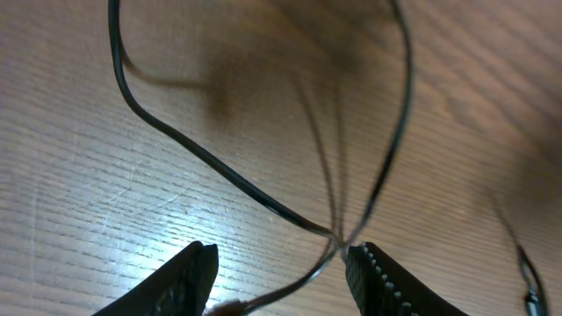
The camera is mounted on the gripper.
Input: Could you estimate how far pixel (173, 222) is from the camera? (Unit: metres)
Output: Roughly 0.153 m.
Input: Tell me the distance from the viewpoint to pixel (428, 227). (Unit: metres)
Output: Roughly 0.192 m.
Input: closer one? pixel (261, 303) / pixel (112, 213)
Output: Pixel (112, 213).
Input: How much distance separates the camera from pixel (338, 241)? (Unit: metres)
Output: Roughly 0.179 m.
